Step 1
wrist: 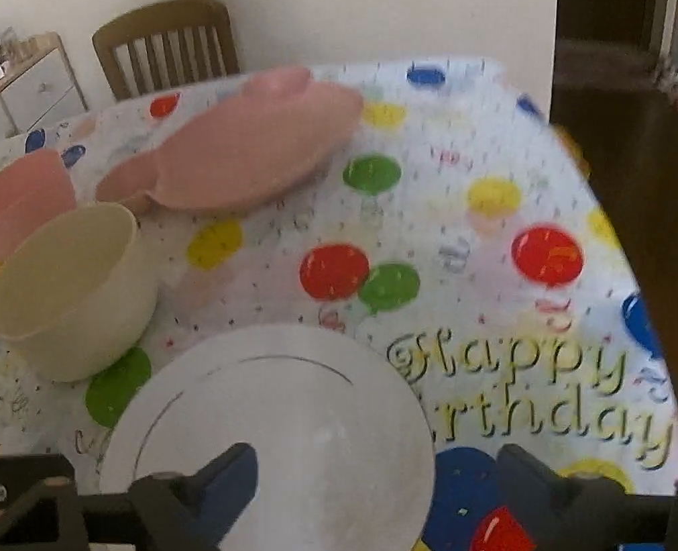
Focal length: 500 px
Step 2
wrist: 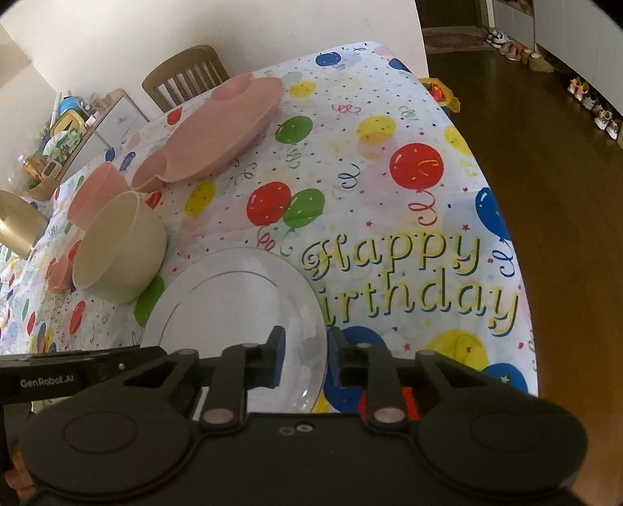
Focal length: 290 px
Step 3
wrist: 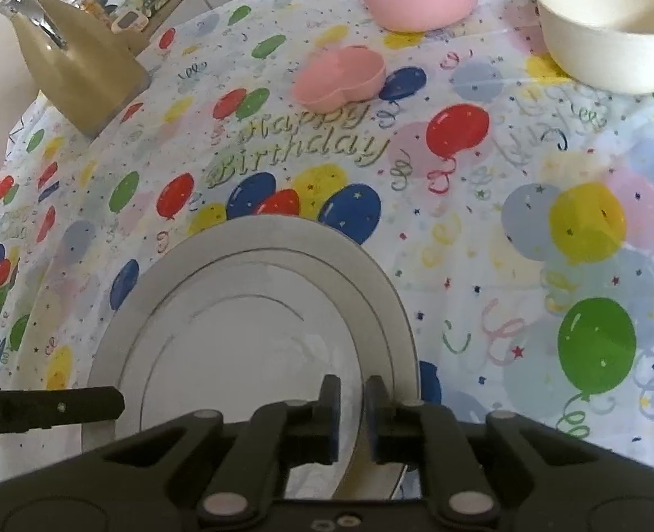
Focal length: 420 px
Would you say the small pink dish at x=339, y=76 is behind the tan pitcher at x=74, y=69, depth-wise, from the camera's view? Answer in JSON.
{"answer": false}
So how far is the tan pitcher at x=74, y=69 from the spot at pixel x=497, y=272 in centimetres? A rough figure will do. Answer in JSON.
{"answer_cm": 58}
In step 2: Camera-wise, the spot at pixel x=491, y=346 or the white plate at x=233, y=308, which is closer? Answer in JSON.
{"answer": "spot at pixel x=491, y=346"}
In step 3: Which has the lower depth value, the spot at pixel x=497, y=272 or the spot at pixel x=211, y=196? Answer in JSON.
{"answer": "spot at pixel x=497, y=272"}
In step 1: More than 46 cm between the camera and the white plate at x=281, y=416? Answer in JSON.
{"answer": false}
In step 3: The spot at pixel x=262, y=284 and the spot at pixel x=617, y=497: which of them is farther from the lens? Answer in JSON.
{"answer": "spot at pixel x=262, y=284"}
